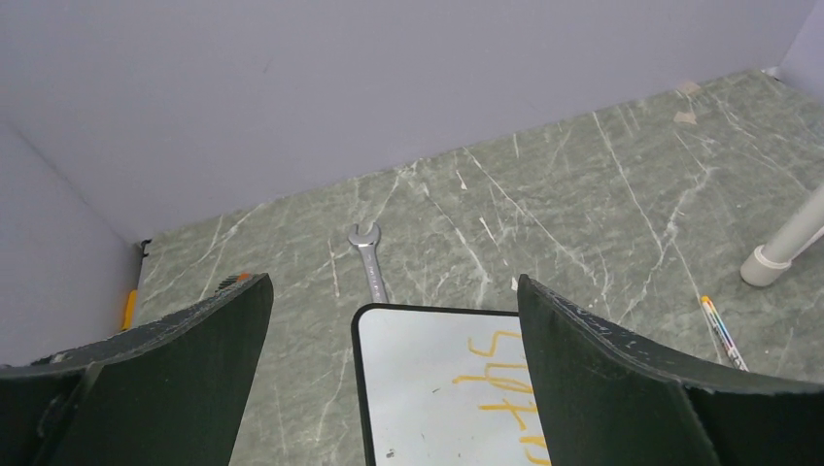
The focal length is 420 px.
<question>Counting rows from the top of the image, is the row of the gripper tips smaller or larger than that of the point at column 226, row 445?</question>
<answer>smaller</answer>
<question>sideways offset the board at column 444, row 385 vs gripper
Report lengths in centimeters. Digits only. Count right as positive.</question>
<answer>+3.2</answer>
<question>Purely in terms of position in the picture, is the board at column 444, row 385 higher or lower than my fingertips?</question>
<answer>lower</answer>
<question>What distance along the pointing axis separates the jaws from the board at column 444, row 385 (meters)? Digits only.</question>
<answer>0.035</answer>
